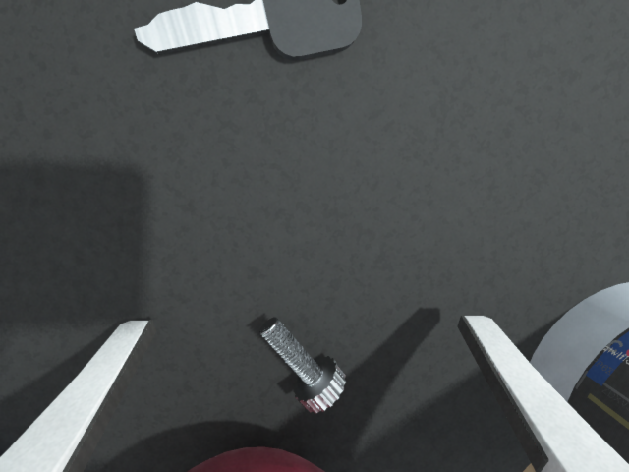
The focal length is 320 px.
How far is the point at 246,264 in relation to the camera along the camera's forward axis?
85 mm

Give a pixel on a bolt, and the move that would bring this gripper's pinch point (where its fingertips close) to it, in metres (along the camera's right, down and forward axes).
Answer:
(314, 378), offset (0.002, 0.015, 0.001)

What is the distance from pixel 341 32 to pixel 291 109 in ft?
0.07

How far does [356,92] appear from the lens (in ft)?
0.26

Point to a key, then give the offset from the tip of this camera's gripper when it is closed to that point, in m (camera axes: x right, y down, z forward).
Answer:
[274,18], offset (-0.007, -0.070, -0.014)

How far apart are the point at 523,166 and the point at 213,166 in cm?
8.3

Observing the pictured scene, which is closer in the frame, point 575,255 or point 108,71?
point 108,71

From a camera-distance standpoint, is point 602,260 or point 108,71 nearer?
point 108,71

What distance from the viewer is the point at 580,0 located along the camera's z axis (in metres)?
0.08

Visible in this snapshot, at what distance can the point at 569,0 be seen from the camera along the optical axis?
0.260ft

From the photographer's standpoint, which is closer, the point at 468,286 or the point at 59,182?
the point at 59,182

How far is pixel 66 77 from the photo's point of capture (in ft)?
0.23

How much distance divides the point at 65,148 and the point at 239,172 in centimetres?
3.9

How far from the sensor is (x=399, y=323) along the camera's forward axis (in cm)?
9.6

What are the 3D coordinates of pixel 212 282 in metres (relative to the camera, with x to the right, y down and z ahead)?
(-0.027, 0.012, 0.085)

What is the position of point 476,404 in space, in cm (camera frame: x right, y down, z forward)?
(5.4, 5.6, 10.7)

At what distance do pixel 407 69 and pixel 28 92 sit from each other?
8.6cm

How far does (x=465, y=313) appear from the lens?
0.10 metres

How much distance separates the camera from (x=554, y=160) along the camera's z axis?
0.09 metres
